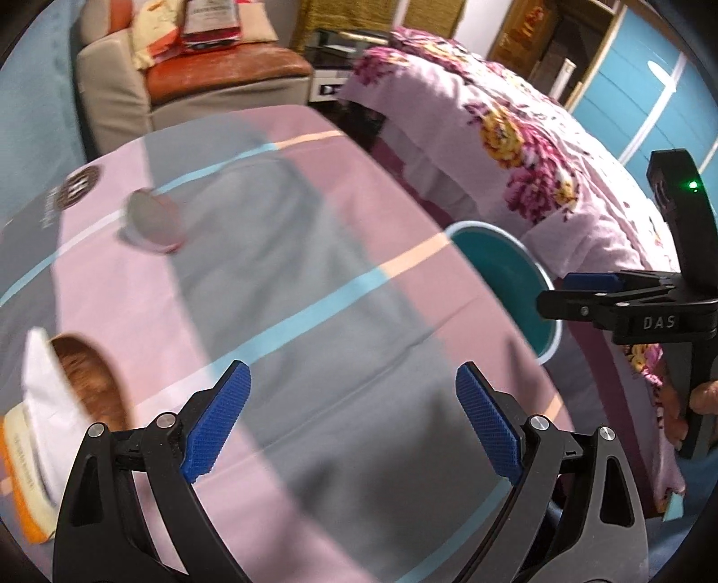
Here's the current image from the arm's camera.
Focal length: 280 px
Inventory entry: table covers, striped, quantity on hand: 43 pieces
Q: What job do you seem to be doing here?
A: Probably tidying up the table.
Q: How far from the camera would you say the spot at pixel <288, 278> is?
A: 0.206 metres
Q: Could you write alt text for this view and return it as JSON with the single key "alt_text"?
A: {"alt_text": "Open gripper jaws with blue pads above a table with a striped cloth, with a second gripper, a bed with floral covers and a chair nearby."}
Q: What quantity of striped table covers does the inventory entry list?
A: The entry lists 43 pieces on hand.
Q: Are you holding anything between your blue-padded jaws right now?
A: No, they're empty.
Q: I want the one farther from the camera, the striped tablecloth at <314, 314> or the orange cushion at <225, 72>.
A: the orange cushion
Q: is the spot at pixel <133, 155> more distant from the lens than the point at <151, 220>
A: yes
